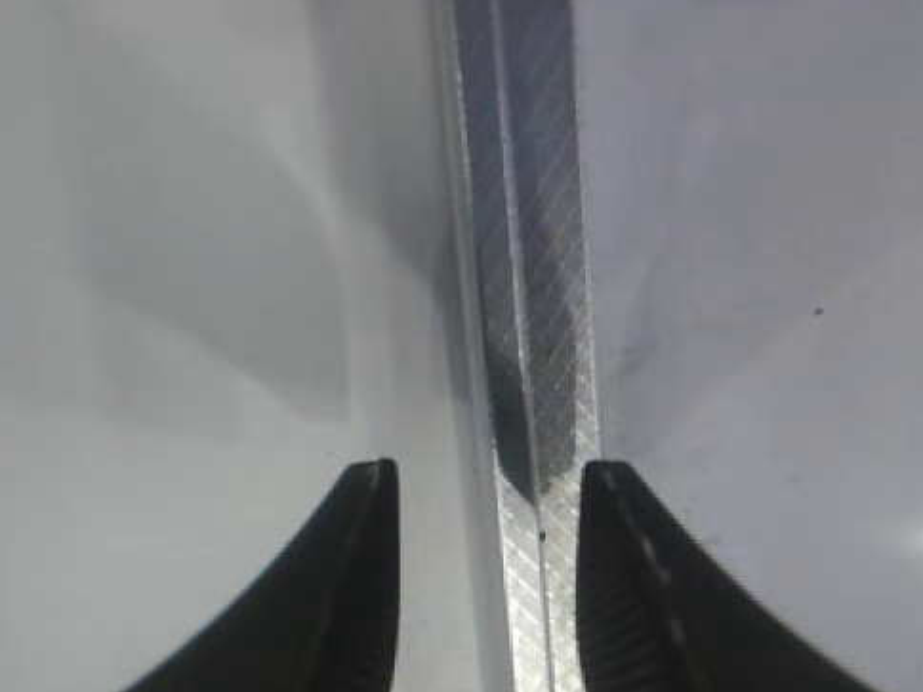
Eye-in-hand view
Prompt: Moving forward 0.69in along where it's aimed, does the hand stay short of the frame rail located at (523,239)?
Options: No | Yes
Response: Yes

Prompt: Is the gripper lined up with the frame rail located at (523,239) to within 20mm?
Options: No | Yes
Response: No

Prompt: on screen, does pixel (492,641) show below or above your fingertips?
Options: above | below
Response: below

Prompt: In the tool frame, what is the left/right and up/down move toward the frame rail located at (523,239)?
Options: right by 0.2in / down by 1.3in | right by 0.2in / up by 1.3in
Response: right by 0.2in / up by 1.3in

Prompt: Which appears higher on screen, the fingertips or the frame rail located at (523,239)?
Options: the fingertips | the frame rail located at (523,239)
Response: the frame rail located at (523,239)

